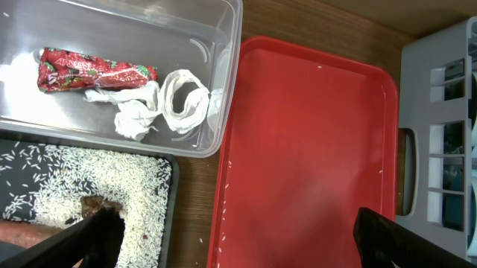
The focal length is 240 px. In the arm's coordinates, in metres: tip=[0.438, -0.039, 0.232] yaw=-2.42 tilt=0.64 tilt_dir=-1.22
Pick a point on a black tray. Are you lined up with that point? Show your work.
Black tray: pixel (12, 138)
Where the gripper would land if lowered straight down: (191, 182)
Offset right in the image: about -0.206 m
Offset up in the image: about 0.052 m
Image right, in the arm's axes = (cos(yaw), sin(yaw)) = (cos(-2.42), sin(-2.42)) = (-0.751, -0.661)
Image up, in the arm's axes = (-sin(yaw), cos(yaw)) = (0.661, -0.751)
Move = offset right * image right + offset up * image up = -0.206 * (-0.751, -0.661) + 0.052 * (0.661, -0.751) = (0.189, 0.097) m
Goal = tip + move = (0.438, -0.039) + (0.189, 0.097) = (0.627, 0.058) m
Distance to move = sqrt(0.189^2 + 0.097^2) = 0.212 m
Lined up (within 0.02 m)? 0.212 >= 0.02, so no
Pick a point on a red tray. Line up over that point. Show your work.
Red tray: pixel (307, 167)
Where the gripper would land if lowered straight down: (191, 182)
Offset right in the image: about 0.174 m
Offset up in the image: about 0.021 m
Image right, in the arm's axes = (cos(yaw), sin(yaw)) = (cos(-2.42), sin(-2.42)) = (-0.751, -0.661)
Image up, in the arm's axes = (-sin(yaw), cos(yaw)) = (0.661, -0.751)
Move = offset right * image right + offset up * image up = 0.174 * (-0.751, -0.661) + 0.021 * (0.661, -0.751) = (-0.117, -0.131) m
Goal = tip + move = (0.438, -0.039) + (-0.117, -0.131) = (0.321, -0.170) m
Distance to move = sqrt((-0.117)^2 + (-0.131)^2) = 0.176 m
Lined up before the move (within 0.02 m)? 0.176 >= 0.02, so no
